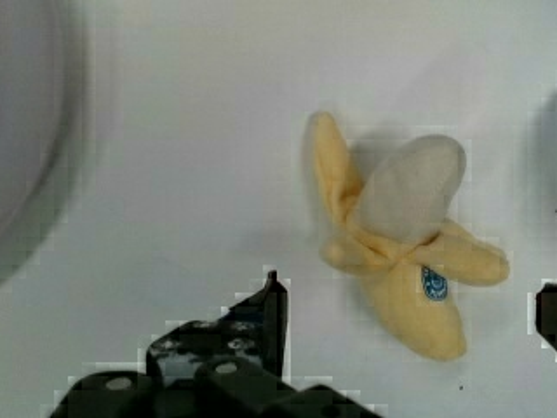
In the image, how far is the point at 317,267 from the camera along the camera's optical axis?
0.26m

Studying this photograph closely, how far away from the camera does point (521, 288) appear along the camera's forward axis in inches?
10.04

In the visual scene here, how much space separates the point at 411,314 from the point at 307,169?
0.08 meters

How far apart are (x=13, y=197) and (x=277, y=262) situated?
4.97 inches

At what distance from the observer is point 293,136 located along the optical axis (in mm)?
260

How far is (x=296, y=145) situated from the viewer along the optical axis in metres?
0.26

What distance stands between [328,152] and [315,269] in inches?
2.23

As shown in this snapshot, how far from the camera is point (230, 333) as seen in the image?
0.407ft

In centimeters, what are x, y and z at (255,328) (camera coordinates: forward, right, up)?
(12.5, -0.5, -2.8)

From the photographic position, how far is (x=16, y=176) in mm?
257

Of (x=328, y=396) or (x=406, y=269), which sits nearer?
(x=328, y=396)

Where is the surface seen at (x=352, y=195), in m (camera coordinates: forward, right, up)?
(0.252, 0.035, 0.006)

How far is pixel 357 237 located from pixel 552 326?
10.4 cm

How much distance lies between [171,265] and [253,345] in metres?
0.15

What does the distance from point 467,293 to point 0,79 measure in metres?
0.24

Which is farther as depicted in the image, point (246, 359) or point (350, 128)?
point (350, 128)

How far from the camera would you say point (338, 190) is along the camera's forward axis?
0.25 meters

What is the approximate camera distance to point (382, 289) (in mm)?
247

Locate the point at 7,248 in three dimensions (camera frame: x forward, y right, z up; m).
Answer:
(0.271, -0.132, -0.019)

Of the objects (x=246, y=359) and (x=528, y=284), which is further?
(x=528, y=284)

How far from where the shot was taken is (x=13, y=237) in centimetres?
27.1
